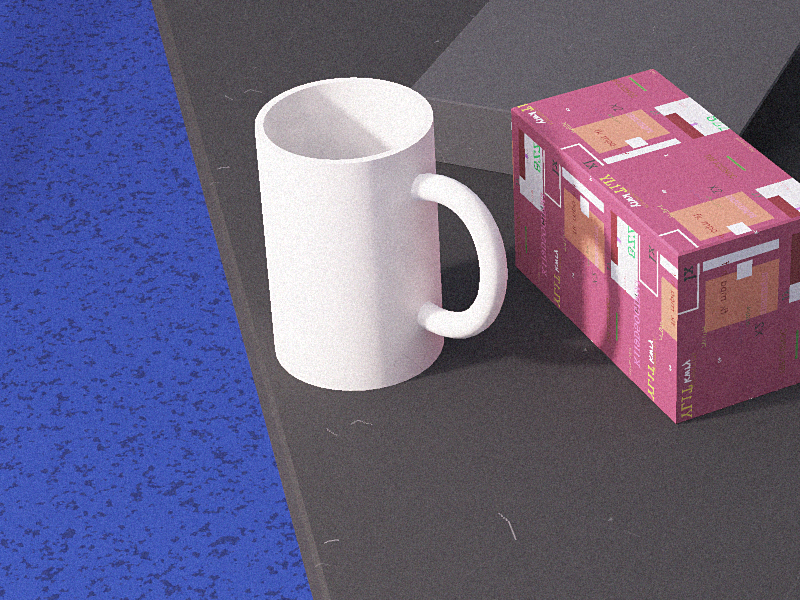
### Is the box at <661, 240> less than 500 millimeters away from where the picture was taken? Write 1 for yes and 0 for no.
0

### Which is the more faraway one, the mug at <363, 234> or the surface at <448, 168>? Answer in a sentence.
Depth comparison of the mug at <363, 234> and the surface at <448, 168>: the farther is the surface at <448, 168>.

### What's the camera's distance to the surface at <765, 130>, in millimeters? Answer in a sentence.
The surface at <765, 130> has a depth from the camera of 1076 millimeters.

### in the picture how much farther away the surface at <438, 166> is than the surface at <273, 133>
[millimeters] Answer in a sentence.
The front-to-back separation from the surface at <273, 133> back to the surface at <438, 166> is 149 millimeters.

### How far into the scene is the surface at <379, 224>, counting from the camera, in millimeters? Answer in a sentence.
The picture puts the surface at <379, 224> at a depth of 916 millimeters.

### How far does the surface at <739, 8> lie from the point of view of this shot, in millimeters? Answer in a sentence.
From the lens, the surface at <739, 8> is about 1137 millimeters away.

### What's the camera's distance to the surface at <413, 18>, in millimeters? Answer in a sentence.
The distance from the camera to the surface at <413, 18> is 1216 millimeters.

